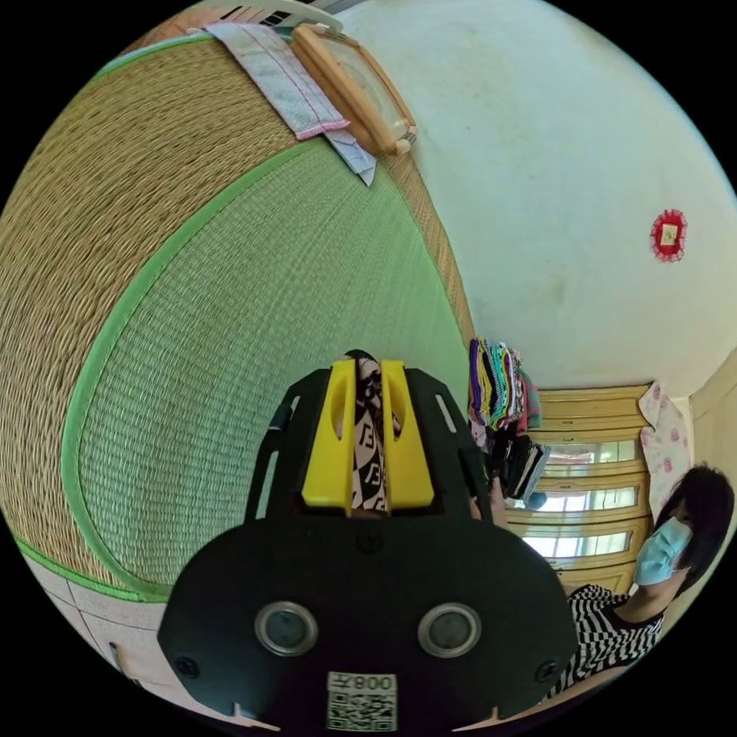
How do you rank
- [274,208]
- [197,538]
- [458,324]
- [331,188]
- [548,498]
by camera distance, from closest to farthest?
[197,538]
[274,208]
[331,188]
[458,324]
[548,498]

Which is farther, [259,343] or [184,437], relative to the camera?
[259,343]

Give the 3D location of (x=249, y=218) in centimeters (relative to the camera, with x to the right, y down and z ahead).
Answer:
(-12.3, -15.5, 18.5)

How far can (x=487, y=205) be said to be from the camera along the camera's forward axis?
0.680m

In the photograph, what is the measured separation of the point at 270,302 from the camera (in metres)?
0.215

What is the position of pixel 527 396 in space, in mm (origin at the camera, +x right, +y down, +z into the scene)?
(1228, 214, 1499)

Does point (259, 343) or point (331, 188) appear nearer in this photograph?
point (259, 343)

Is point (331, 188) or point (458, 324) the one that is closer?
point (331, 188)

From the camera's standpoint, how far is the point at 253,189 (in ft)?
0.600

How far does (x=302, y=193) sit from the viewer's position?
0.242 meters

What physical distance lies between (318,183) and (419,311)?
0.391 m

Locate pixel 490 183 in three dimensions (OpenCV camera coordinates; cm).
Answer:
(44.3, -67.4, 59.4)

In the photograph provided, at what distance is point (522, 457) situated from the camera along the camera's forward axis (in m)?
1.390

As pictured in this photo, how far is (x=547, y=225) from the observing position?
64.3 cm

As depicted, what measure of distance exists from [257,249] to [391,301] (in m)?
0.294

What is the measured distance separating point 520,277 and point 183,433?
1304 mm

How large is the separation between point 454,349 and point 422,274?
1.290 ft

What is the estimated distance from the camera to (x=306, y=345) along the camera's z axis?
0.844 ft

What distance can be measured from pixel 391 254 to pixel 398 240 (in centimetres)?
6.5

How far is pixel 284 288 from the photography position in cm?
23.0

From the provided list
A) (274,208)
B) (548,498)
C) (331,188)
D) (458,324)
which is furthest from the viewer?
(548,498)

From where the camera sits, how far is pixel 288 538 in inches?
1.81

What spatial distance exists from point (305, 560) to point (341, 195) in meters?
0.424
